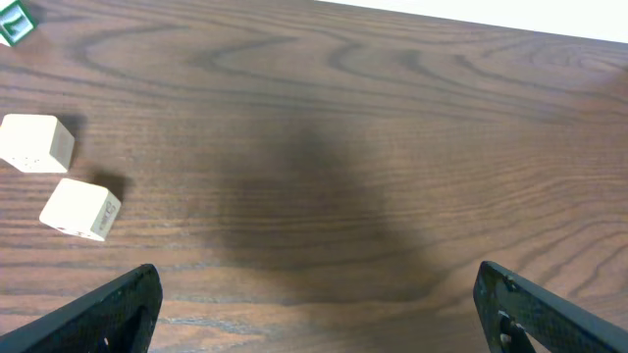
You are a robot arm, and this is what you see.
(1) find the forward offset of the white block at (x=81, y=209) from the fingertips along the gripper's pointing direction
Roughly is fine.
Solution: 0.10 m from the fingertips.
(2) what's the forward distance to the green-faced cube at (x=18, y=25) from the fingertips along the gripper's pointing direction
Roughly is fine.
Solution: Estimated 0.22 m.
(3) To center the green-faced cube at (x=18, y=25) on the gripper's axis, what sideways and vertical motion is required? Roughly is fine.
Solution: It's 0.25 m to the left and 0.08 m up.
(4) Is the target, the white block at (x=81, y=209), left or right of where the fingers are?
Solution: Left, that's it.
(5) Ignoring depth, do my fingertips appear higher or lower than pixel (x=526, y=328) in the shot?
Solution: In the shot, the fingertips appear higher than pixel (x=526, y=328).
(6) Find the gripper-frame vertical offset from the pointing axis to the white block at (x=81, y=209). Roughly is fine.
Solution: The gripper's vertical error to the white block at (x=81, y=209), expressed in its own frame, is 0.03 m down.
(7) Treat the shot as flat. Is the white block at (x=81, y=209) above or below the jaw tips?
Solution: In the shot, the white block at (x=81, y=209) is above the jaw tips.
